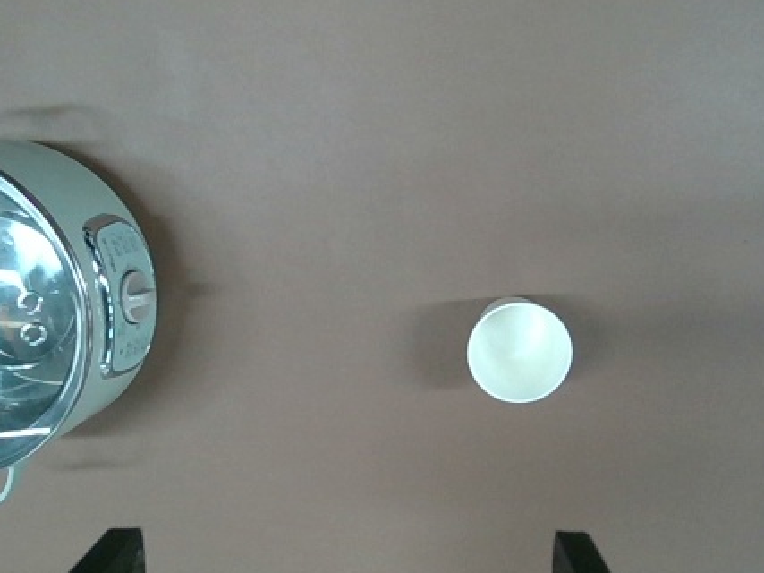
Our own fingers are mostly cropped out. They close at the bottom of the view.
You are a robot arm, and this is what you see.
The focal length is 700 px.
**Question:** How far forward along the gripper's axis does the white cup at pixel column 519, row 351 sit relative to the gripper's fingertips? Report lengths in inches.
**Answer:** 14.1 inches

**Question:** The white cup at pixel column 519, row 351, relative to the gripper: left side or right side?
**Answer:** right

